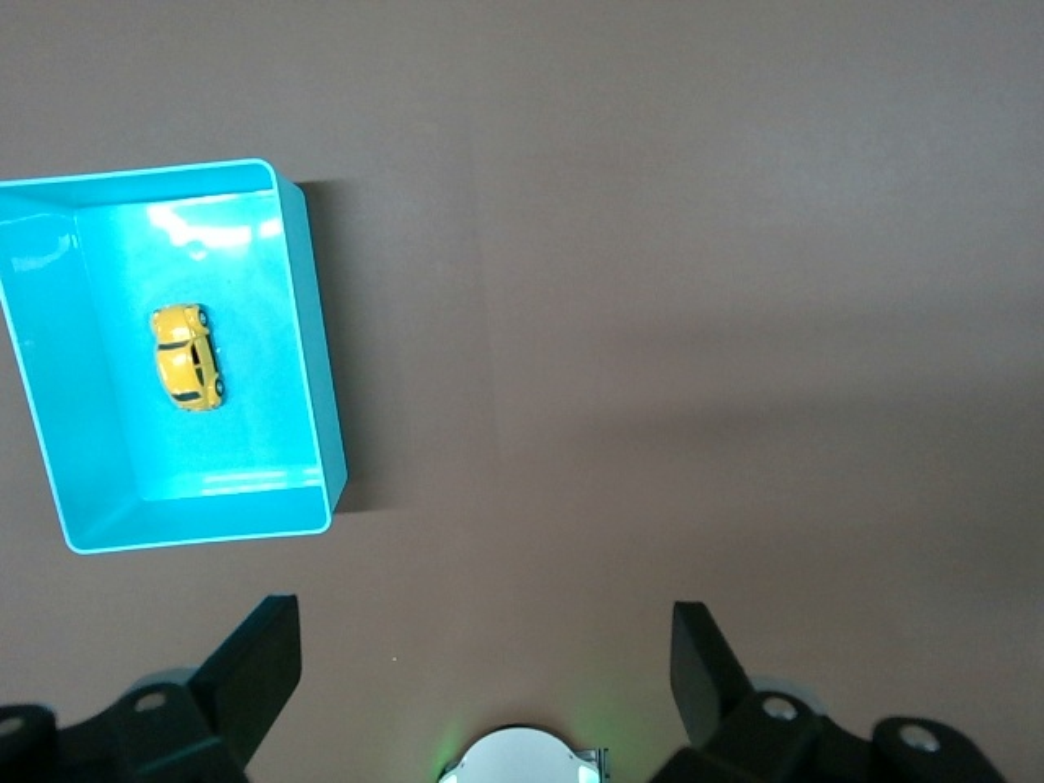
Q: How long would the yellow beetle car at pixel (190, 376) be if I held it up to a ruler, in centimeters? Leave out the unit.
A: 10.4
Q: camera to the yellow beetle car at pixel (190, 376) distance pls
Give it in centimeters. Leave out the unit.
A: 60.5
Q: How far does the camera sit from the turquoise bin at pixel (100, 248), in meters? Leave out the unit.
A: 0.604
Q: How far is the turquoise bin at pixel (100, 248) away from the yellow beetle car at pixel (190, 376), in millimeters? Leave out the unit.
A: 150
